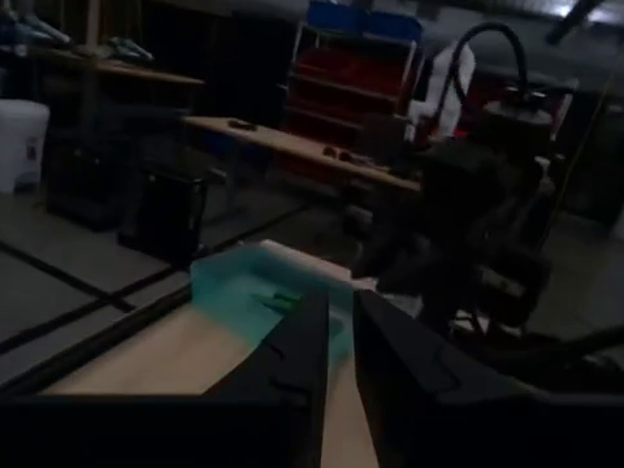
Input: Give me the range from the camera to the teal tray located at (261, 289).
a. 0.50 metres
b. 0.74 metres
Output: b. 0.74 metres
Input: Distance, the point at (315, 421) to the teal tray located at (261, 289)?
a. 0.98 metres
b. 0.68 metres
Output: b. 0.68 metres
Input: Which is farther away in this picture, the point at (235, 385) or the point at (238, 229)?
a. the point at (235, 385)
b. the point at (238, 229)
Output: b. the point at (238, 229)
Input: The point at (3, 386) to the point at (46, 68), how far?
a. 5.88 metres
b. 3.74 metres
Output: b. 3.74 metres
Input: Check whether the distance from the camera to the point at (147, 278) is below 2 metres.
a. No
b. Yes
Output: a. No
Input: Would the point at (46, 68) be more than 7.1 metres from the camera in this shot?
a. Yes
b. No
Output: b. No
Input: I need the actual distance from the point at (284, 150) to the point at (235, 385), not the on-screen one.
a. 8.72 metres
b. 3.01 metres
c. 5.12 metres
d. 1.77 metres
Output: b. 3.01 metres
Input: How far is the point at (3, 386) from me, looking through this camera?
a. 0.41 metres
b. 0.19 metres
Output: a. 0.41 metres
